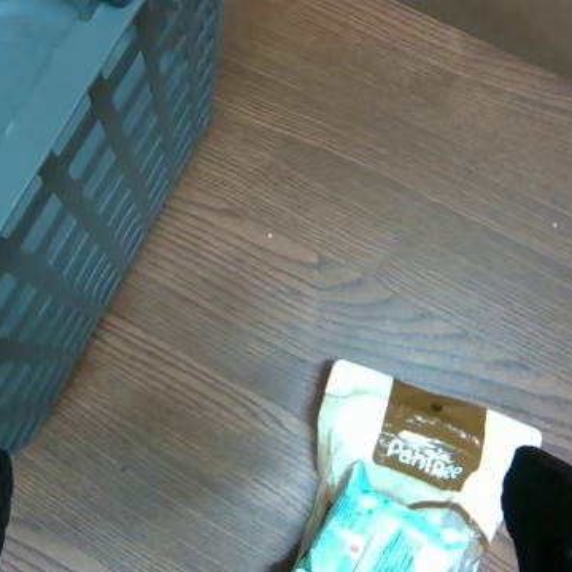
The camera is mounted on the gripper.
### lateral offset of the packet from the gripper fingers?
right 11.3 cm

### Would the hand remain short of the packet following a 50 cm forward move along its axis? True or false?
false

